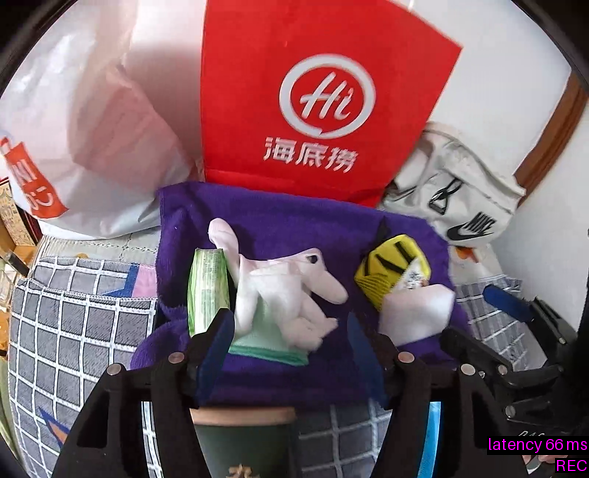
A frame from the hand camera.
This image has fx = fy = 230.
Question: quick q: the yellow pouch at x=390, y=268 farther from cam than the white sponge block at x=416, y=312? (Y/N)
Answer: Y

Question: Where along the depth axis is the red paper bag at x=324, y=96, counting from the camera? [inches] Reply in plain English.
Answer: 6.3 inches.

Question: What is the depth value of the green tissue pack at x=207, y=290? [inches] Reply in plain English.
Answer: Maybe 6.1 inches.

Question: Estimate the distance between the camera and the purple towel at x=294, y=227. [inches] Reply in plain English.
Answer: Around 10.4 inches.

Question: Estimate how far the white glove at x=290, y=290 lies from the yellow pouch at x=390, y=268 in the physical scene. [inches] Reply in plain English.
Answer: Straight line: 5.2 inches.

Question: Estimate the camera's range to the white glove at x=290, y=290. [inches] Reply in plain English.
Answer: I'd say 7.3 inches.

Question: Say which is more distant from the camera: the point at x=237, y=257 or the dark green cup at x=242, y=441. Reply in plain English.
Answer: Looks like the point at x=237, y=257.

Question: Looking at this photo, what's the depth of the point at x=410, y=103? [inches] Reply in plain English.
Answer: 6.3 inches or so.

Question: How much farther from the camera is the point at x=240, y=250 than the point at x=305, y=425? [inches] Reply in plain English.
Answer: Around 3.0 inches, I think.

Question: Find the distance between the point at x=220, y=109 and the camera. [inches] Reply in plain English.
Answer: 6.6 inches or so.

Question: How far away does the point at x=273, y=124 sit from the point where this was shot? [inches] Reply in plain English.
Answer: 7.3 inches.

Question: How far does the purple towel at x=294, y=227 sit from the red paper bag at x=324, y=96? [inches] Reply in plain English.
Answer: Best guess: 5.9 inches.

